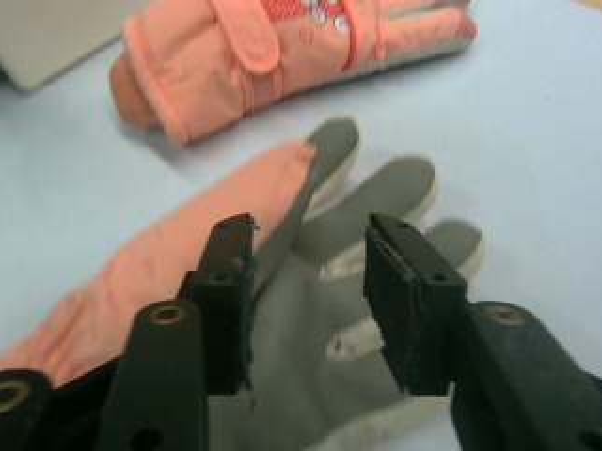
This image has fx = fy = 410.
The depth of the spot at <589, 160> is 20cm.
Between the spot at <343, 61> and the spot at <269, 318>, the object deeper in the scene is the spot at <343, 61>.
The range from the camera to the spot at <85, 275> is 19cm.
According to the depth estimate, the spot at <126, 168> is 21cm from the camera.
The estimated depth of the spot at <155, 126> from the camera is 23cm.
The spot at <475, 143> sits 21cm from the camera.
